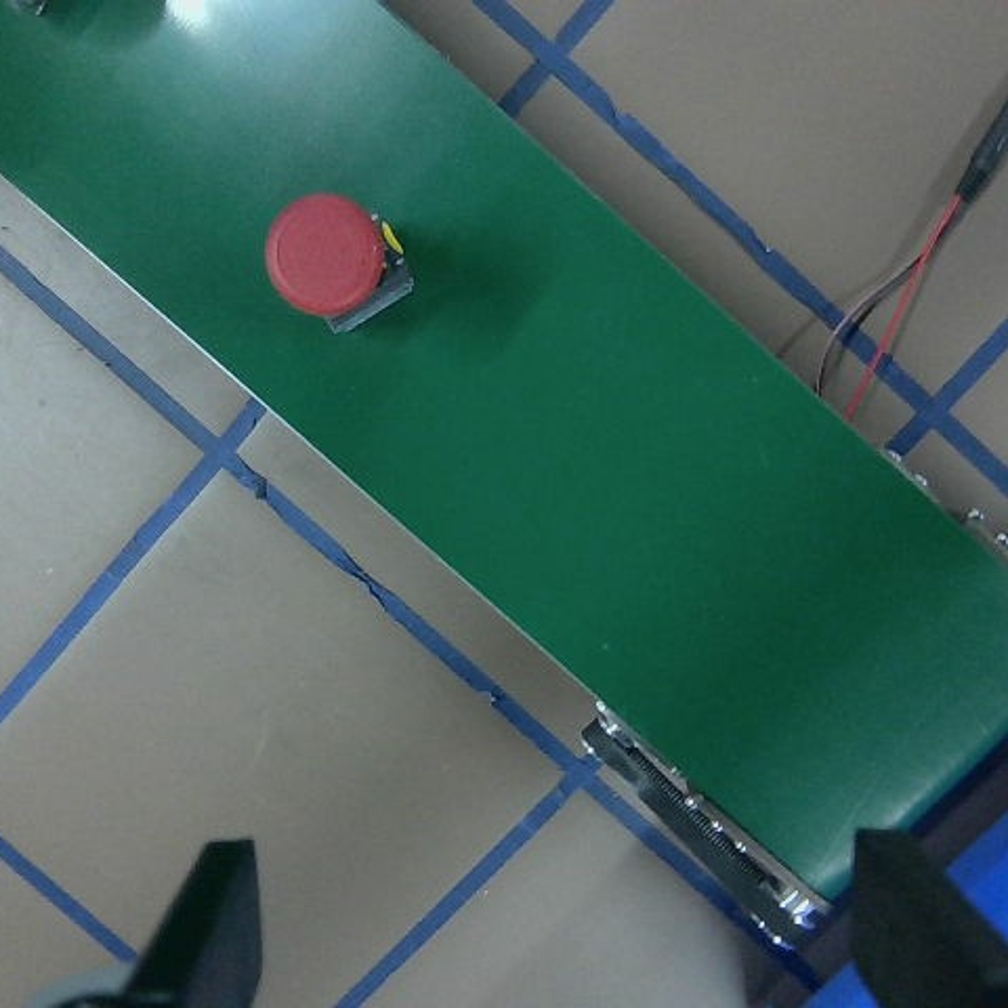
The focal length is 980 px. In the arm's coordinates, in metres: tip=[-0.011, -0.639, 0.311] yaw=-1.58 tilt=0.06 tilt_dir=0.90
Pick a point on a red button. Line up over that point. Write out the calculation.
Red button: pixel (326, 242)
Going straight down, the gripper lands at: (536, 601)
Offset right in the picture: about -0.068 m
Offset up in the picture: about 0.134 m
Picture right, in the arm's axes = (cos(yaw), sin(yaw)) = (cos(-1.58), sin(-1.58)) = (-0.009, -1.000)
Picture up, in the arm's axes = (-sin(yaw), cos(yaw)) = (1.000, -0.009)
Move = offset right * picture right + offset up * picture up = -0.068 * (-0.009, -1.000) + 0.134 * (1.000, -0.009) = (0.135, 0.067) m
New position = tip + move = (-0.011, -0.639) + (0.135, 0.067) = (0.124, -0.572) m
Distance to move = sqrt(0.135^2 + 0.067^2) = 0.151 m
Already lined up (within 0.02 m)? 0.151 >= 0.02, so no
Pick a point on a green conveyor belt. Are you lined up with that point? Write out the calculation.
Green conveyor belt: pixel (559, 414)
Going straight down, the gripper lands at: (536, 601)
Offset right in the picture: about 0.010 m
Offset up in the picture: about 0.076 m
Picture right, in the arm's axes = (cos(yaw), sin(yaw)) = (cos(-1.58), sin(-1.58)) = (-0.009, -1.000)
Picture up, in the arm's axes = (-sin(yaw), cos(yaw)) = (1.000, -0.009)
Move = offset right * picture right + offset up * picture up = 0.010 * (-0.009, -1.000) + 0.076 * (1.000, -0.009) = (0.076, -0.011) m
New position = tip + move = (-0.011, -0.639) + (0.076, -0.011) = (0.065, -0.650) m
Distance to move = sqrt(0.076^2 + (-0.011)^2) = 0.077 m
Lined up (within 0.02 m)? 0.077 >= 0.02, so no
